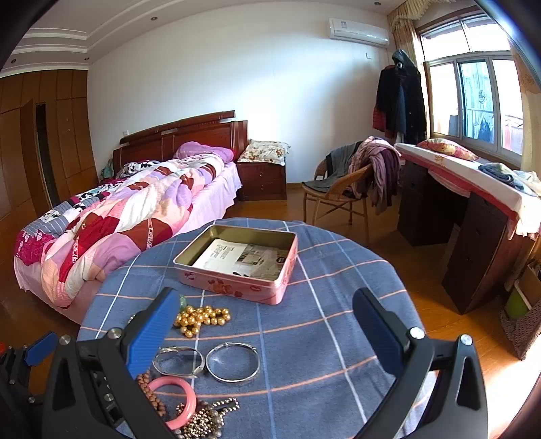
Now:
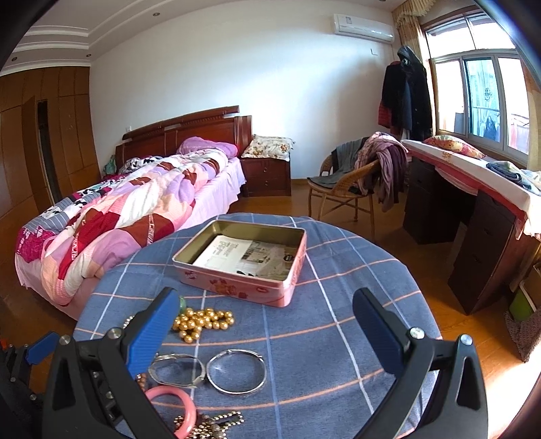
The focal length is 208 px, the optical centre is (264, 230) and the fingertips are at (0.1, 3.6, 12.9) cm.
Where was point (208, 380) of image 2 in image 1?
[207, 370]
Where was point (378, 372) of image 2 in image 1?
[362, 363]
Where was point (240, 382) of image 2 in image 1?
[236, 372]
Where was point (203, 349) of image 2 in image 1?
[202, 342]
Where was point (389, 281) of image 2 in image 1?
[374, 281]
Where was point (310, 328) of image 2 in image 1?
[299, 323]
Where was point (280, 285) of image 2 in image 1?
[272, 284]
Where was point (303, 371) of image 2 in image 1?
[293, 362]
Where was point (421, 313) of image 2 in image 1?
[404, 311]
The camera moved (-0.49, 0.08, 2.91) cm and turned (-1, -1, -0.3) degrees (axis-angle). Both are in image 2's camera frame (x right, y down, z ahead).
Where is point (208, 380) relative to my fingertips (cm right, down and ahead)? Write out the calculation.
In image 1: (207, 370)
Lens distortion: too large to triangulate
Estimated depth ≈ 18.4 cm
Right of the camera ≈ -6.3 cm
Down from the camera ≈ 17.0 cm
Offset = (right, down, depth) − fingertips = (-6.3, 17.0, 18.4) − (0.1, 3.6, 12.9) = (-6.4, 13.4, 5.5) cm
Would closing now pinch that exact spot? no
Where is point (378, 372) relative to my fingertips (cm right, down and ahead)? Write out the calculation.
In image 1: (362, 363)
Lens distortion: too large to triangulate
Estimated depth ≈ 16.2 cm
Right of the camera ≈ 12.6 cm
Down from the camera ≈ 15.5 cm
Offset = (right, down, depth) − fingertips = (12.6, 15.5, 16.2) − (0.1, 3.6, 12.9) = (12.5, 11.9, 3.3) cm
Would closing now pinch that exact spot? no
